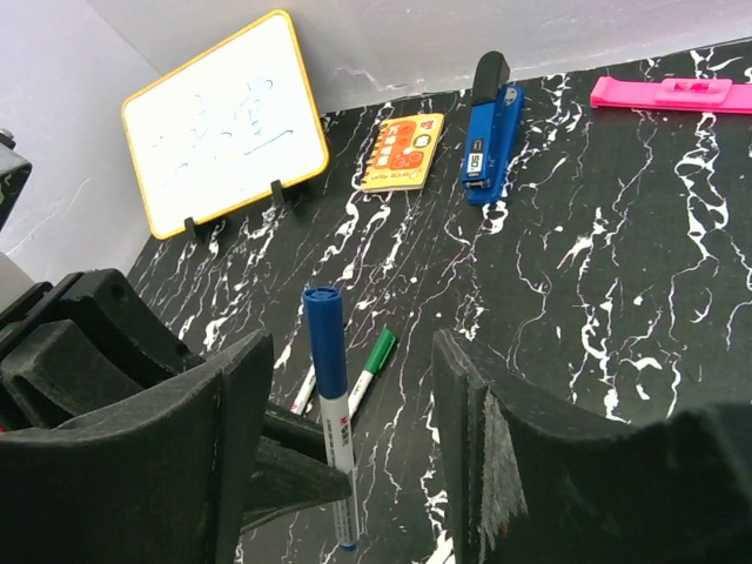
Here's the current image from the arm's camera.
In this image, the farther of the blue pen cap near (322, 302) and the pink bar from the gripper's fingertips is the pink bar.
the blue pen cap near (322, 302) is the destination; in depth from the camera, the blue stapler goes closer
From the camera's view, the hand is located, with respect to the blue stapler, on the left.
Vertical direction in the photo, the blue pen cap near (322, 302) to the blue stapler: up.
